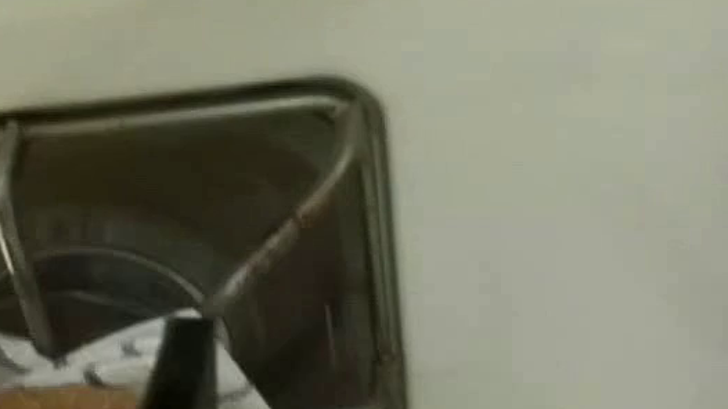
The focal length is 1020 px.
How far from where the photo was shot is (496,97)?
311 millimetres

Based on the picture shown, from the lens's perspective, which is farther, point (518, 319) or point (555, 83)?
point (518, 319)

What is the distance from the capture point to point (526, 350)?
0.362 meters

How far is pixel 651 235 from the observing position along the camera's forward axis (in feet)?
1.113

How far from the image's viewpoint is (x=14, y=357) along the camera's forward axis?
30.7cm

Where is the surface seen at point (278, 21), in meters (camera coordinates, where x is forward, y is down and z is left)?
(0.295, -0.053, 0.025)

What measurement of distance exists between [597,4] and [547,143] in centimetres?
4.5

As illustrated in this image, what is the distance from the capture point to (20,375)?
0.307 meters

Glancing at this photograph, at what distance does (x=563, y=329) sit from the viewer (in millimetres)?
357

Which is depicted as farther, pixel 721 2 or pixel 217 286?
pixel 217 286

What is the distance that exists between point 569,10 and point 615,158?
5.2 centimetres

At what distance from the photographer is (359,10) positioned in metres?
0.295

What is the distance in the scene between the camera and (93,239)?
0.327 meters

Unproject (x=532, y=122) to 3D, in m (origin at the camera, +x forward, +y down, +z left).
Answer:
(0.316, -0.025, -0.051)

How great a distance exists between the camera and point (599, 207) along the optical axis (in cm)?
33.3

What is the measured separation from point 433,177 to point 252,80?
0.215 ft

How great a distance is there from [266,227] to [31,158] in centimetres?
7.7

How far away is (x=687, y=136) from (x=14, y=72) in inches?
8.05

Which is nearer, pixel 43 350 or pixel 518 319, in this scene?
pixel 43 350

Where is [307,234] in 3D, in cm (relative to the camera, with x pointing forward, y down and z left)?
(32.7, 1.0, 1.8)

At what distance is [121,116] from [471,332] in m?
0.141
